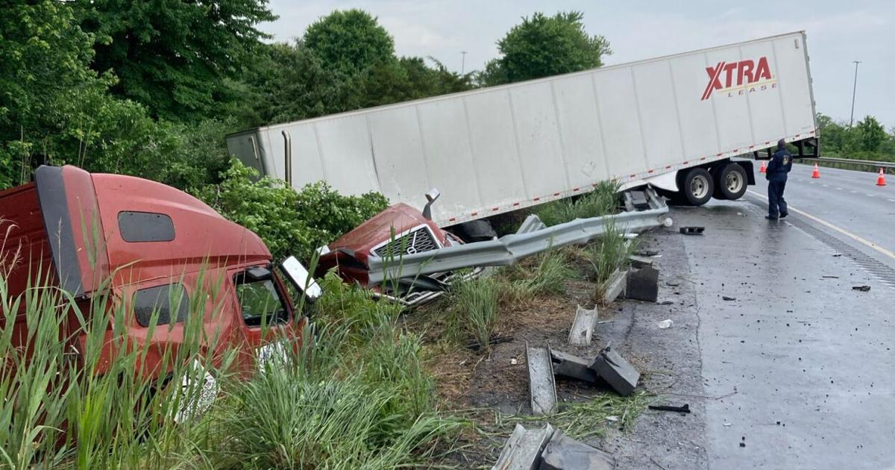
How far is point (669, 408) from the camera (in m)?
5.28
